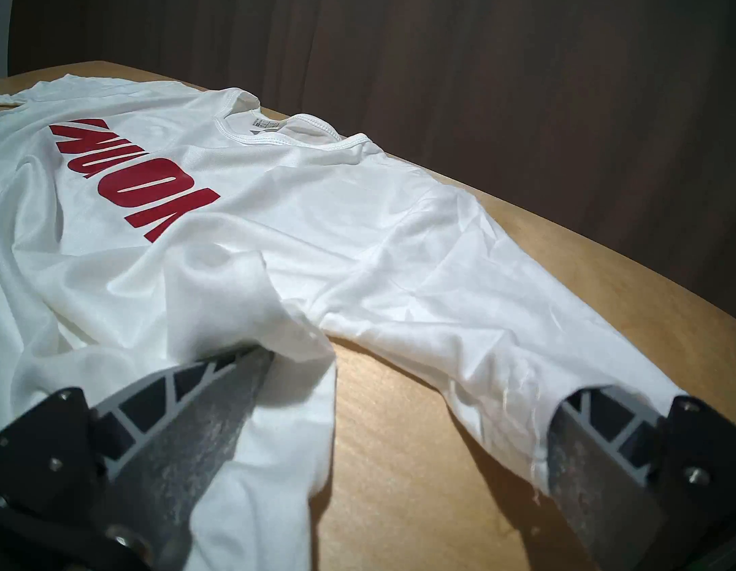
The straight-line distance between the surface at (53, 237) and the surface at (603, 74) is 37.8 inches.
The straight-line distance between the surface at (339, 190) and the surface at (591, 511) is 9.0 inches.
The straight-line distance between the surface at (171, 27) and the surface at (490, 543) is 66.5 inches.
